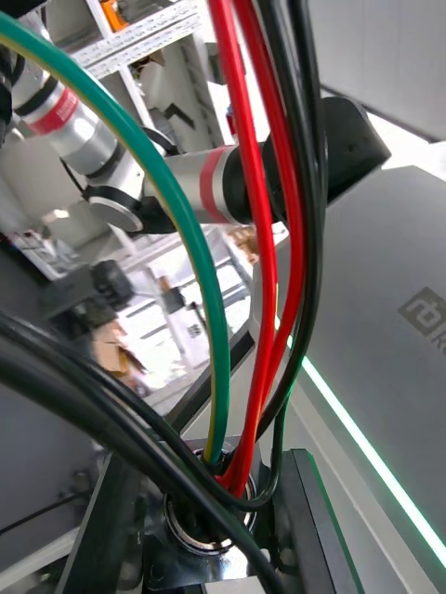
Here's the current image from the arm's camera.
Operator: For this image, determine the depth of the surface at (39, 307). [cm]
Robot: 266.6 centimeters
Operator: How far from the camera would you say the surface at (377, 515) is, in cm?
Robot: 13.0 centimeters
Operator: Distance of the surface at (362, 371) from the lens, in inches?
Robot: 6.1 inches
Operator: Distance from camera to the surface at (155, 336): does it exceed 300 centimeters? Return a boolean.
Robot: True
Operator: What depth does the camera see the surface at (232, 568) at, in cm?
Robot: 8.7 centimeters
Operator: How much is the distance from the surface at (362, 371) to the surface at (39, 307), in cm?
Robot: 286.8 centimeters
